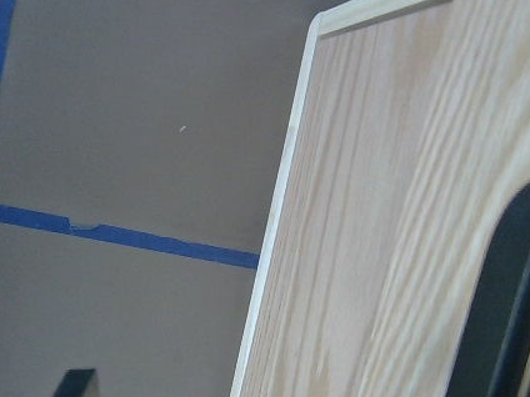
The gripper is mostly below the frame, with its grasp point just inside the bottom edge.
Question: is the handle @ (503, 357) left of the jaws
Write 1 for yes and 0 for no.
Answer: 0

